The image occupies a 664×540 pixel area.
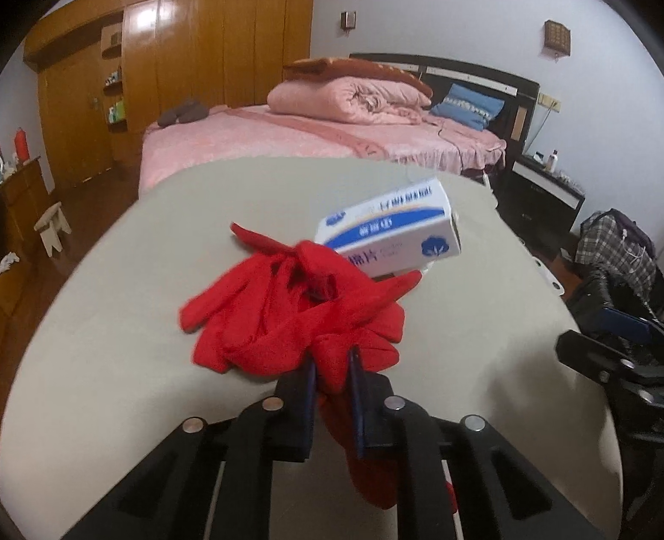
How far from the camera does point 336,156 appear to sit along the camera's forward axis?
2.304ft

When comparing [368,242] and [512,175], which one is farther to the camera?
[512,175]

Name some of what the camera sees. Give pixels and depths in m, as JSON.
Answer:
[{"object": "crumpled red cloth", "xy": [298, 311], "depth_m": 0.132}, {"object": "beige table", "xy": [118, 337], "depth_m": 0.144}]

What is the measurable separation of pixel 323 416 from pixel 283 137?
2.806 feet

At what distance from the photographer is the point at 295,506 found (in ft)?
0.280

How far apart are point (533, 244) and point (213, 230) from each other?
5.452 feet

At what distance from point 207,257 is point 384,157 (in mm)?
732

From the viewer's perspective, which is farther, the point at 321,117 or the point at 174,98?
the point at 174,98

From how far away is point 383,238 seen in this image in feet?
0.519

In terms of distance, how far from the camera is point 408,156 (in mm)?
849

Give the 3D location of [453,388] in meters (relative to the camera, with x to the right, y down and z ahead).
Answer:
(0.076, 0.073, 0.139)

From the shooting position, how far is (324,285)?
0.138m

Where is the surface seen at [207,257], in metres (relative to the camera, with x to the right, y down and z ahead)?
(-0.111, -0.012, 0.216)

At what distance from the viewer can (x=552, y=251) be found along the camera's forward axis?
1.137 meters

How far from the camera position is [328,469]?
0.102 meters

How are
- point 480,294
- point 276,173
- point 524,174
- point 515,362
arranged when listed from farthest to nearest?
point 524,174 → point 276,173 → point 480,294 → point 515,362

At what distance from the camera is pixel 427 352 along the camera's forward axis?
15.9 cm

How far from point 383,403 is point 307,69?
129.3 centimetres
